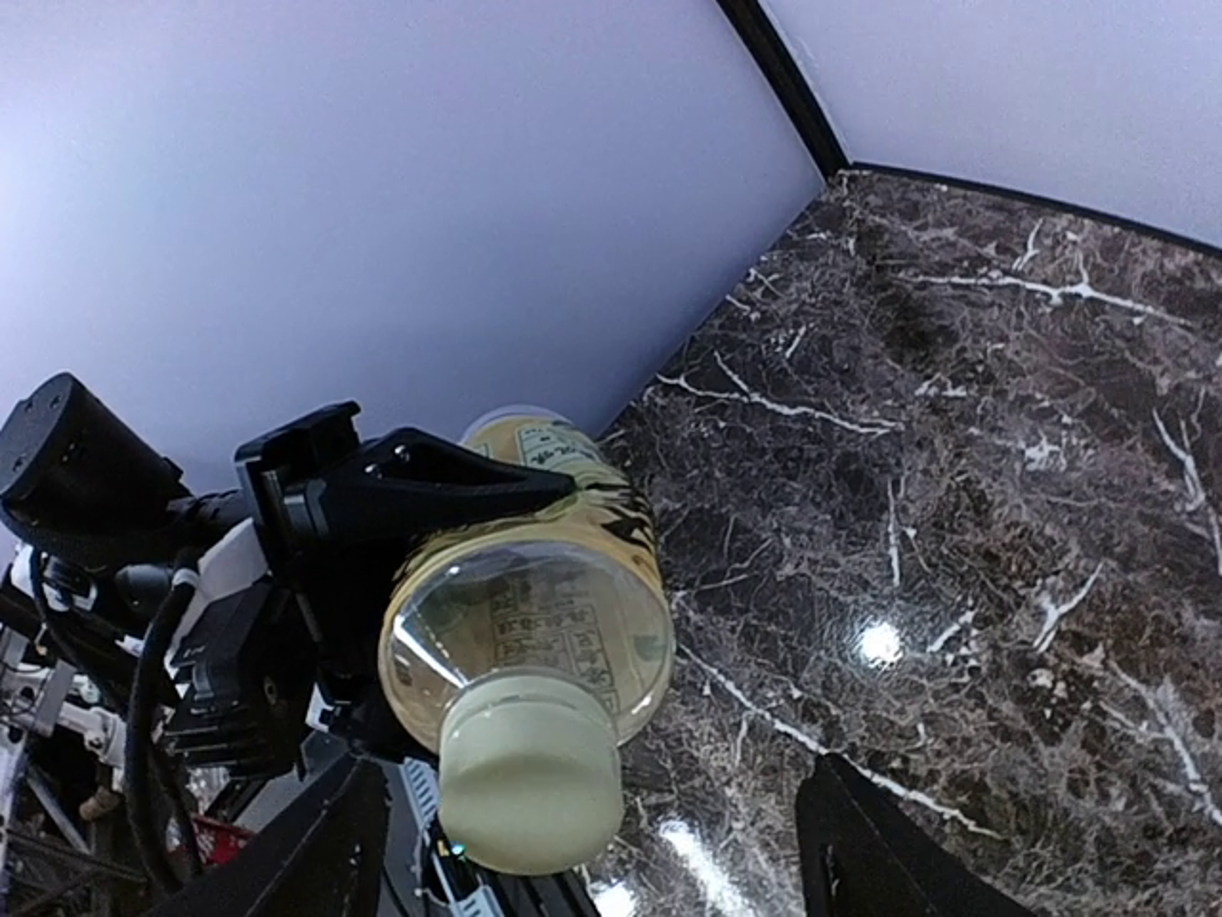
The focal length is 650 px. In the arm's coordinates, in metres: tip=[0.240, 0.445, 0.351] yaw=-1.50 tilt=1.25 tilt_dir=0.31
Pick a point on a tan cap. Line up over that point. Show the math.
Tan cap: pixel (531, 801)
Spot straight below the gripper: (595, 792)
Offset right in the picture ≈ -0.005 m
Offset up in the picture ≈ -0.003 m
Picture right, in the arm's axes = (cos(yaw), sin(yaw)) = (cos(-1.50), sin(-1.50)) = (0.071, -0.997)
Picture up, in the arm's axes = (-sin(yaw), cos(yaw)) = (0.997, 0.071)
Move = offset right · picture right + offset up · picture up = -0.005 · (0.071, -0.997) + (-0.003) · (0.997, 0.071) = (-0.003, 0.005) m
New position = tip + move = (0.240, 0.445) + (-0.003, 0.005) = (0.237, 0.450) m
Distance to move = √((-0.003)² + 0.005²) = 0.006 m
Lined up before moving (within 0.02 m)? 0.006 < 0.02, so yes
